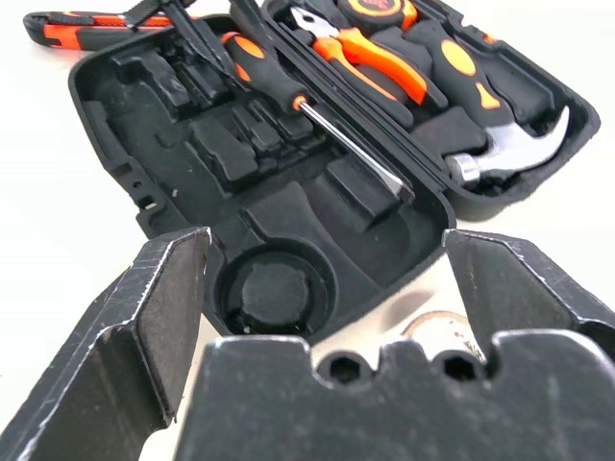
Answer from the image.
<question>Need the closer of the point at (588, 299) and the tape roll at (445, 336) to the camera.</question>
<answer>The point at (588, 299) sits closer.</answer>
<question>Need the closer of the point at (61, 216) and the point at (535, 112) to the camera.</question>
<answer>The point at (61, 216) sits closer.</answer>
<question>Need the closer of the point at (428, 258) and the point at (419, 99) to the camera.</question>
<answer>The point at (428, 258) sits closer.</answer>
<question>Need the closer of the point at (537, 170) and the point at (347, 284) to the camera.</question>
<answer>The point at (347, 284) sits closer.</answer>
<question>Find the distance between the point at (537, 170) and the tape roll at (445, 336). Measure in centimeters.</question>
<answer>About 11.9 cm apart.</answer>
